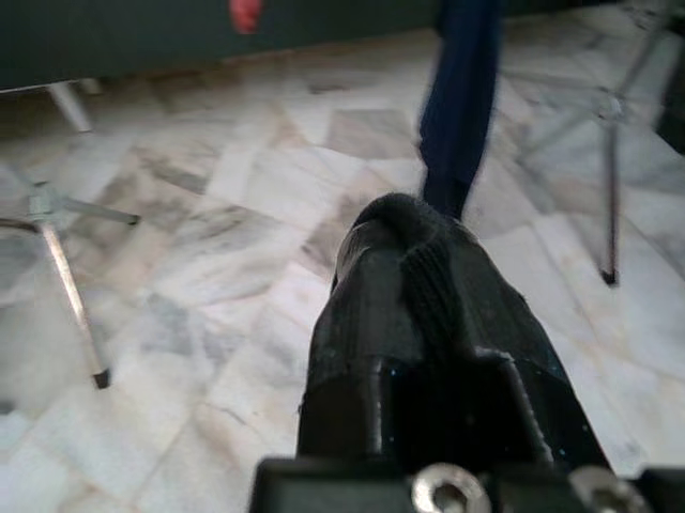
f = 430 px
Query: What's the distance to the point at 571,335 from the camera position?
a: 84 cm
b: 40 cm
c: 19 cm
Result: a: 84 cm
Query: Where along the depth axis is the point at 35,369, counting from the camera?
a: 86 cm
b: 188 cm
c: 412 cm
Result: a: 86 cm
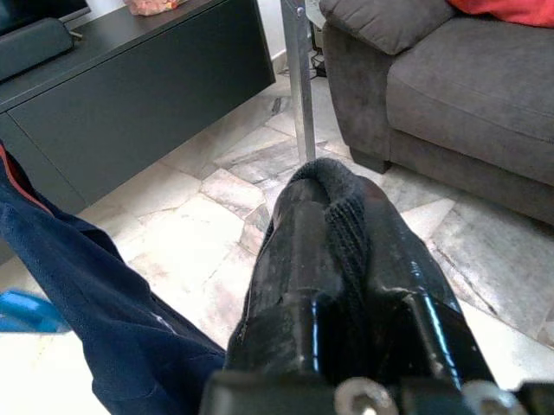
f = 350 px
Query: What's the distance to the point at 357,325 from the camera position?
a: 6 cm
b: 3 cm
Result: a: 6 cm
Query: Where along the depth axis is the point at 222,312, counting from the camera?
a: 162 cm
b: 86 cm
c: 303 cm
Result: b: 86 cm
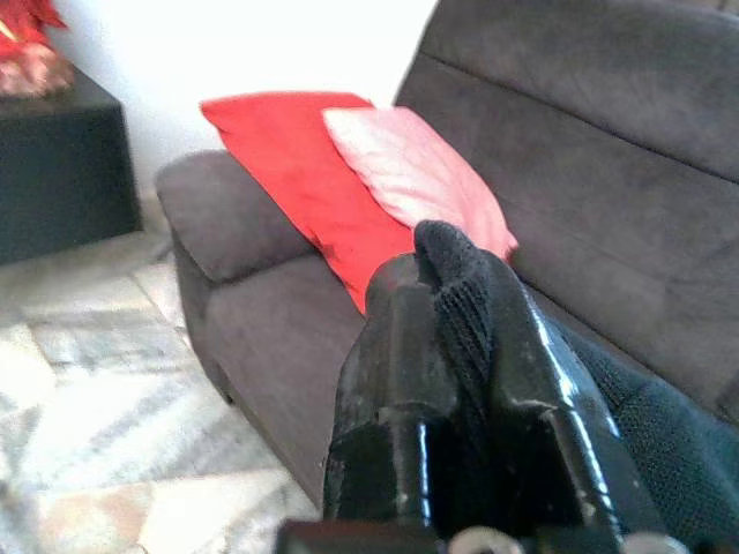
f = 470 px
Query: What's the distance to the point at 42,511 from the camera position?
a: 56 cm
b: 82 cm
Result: b: 82 cm
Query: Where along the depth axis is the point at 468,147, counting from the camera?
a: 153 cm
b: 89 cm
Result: b: 89 cm
